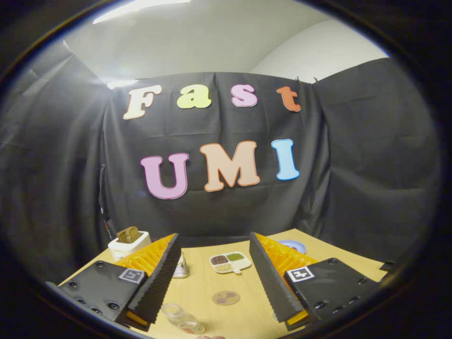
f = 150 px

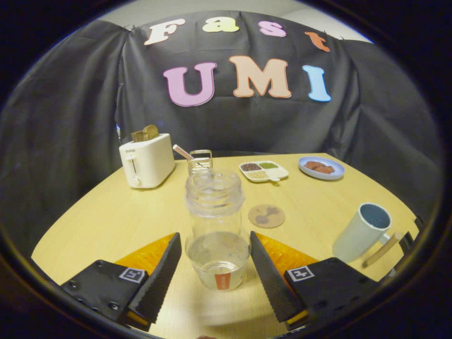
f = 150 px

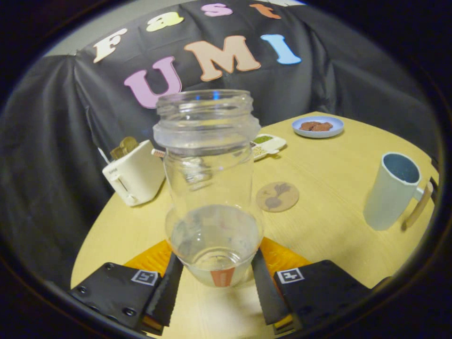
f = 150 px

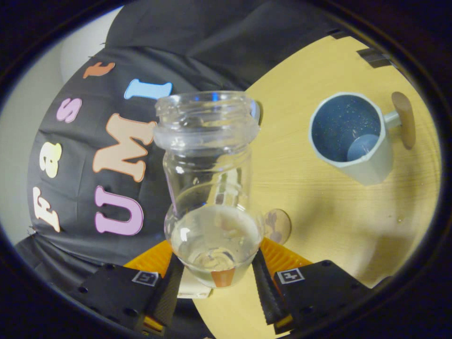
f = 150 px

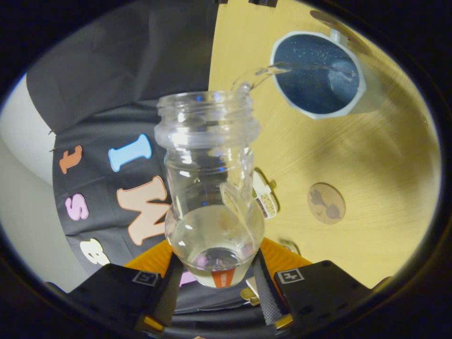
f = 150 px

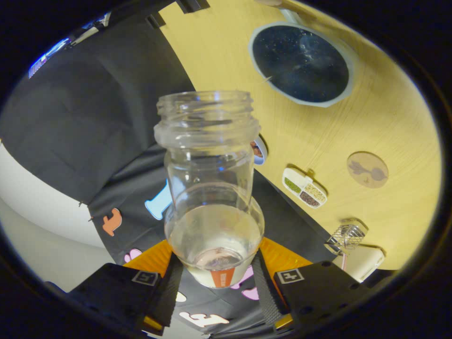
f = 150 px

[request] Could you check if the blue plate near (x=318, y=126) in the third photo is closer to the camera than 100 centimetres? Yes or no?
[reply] Yes.
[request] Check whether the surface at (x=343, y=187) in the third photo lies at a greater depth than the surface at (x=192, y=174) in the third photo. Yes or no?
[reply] Yes.
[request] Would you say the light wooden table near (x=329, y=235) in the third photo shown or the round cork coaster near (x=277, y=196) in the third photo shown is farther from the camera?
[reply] Checking the light wooden table near (x=329, y=235) in the third photo shown against the round cork coaster near (x=277, y=196) in the third photo shown, the farther from the camera turns out to be the round cork coaster.
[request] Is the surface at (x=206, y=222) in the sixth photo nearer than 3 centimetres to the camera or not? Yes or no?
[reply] No.
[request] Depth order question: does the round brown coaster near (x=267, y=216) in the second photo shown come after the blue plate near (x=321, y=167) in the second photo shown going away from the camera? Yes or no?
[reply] No.
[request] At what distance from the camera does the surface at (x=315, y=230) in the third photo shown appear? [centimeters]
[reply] The picture puts the surface at (x=315, y=230) in the third photo shown at a depth of 19.0 centimetres.
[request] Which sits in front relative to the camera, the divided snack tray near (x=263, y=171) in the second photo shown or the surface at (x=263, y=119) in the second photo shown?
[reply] From the camera's viewpoint, the closer of the divided snack tray near (x=263, y=171) in the second photo shown and the surface at (x=263, y=119) in the second photo shown is the divided snack tray near (x=263, y=171) in the second photo shown.
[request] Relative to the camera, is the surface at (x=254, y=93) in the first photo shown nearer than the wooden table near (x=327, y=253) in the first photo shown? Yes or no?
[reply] No.
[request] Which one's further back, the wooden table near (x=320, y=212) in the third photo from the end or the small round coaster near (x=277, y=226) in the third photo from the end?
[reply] When the wooden table near (x=320, y=212) in the third photo from the end and the small round coaster near (x=277, y=226) in the third photo from the end are compared by camera distance, the farther is the small round coaster.
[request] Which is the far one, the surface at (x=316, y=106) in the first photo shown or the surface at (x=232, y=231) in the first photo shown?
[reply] Of the surface at (x=316, y=106) in the first photo shown and the surface at (x=232, y=231) in the first photo shown, the one farther from the camera is the surface at (x=316, y=106) in the first photo shown.
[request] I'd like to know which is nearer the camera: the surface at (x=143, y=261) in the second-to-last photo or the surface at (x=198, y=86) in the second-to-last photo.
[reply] When the surface at (x=143, y=261) in the second-to-last photo and the surface at (x=198, y=86) in the second-to-last photo are compared by distance to the camera, the closer is the surface at (x=143, y=261) in the second-to-last photo.
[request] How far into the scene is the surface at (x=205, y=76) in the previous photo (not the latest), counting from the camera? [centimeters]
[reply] From the lens, the surface at (x=205, y=76) in the previous photo (not the latest) is about 83.4 centimetres away.
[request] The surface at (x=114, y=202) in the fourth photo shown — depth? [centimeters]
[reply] The surface at (x=114, y=202) in the fourth photo shown appears at a camera distance of 59.6 centimetres.
